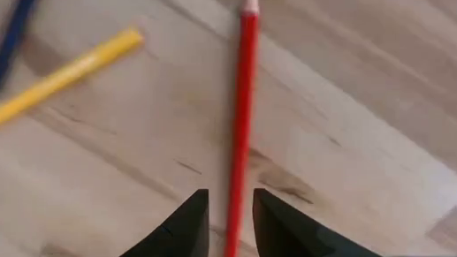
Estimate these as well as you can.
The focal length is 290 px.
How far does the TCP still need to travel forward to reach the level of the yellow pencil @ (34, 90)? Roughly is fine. 0.05 meters
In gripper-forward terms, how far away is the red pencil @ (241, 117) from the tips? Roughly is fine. 0.04 meters
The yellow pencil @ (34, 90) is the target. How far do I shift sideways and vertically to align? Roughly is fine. left 0.09 meters and up 0.03 meters
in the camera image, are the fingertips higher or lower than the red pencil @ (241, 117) lower
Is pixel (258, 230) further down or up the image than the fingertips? down
